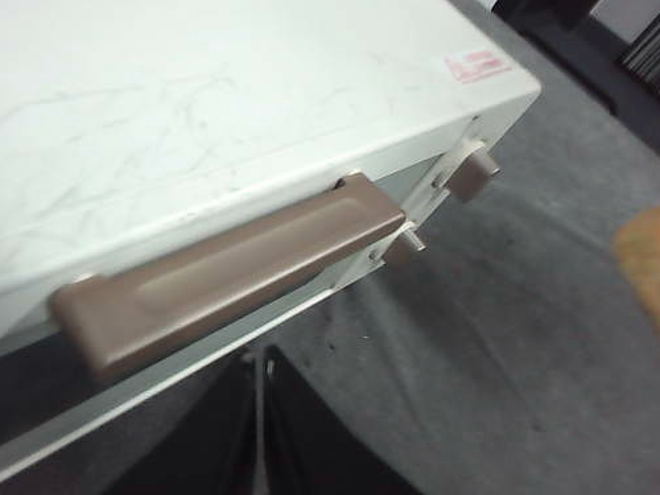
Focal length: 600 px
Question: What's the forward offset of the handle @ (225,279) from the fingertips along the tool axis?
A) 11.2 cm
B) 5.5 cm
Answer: B) 5.5 cm

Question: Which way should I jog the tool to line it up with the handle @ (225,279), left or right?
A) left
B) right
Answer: A) left

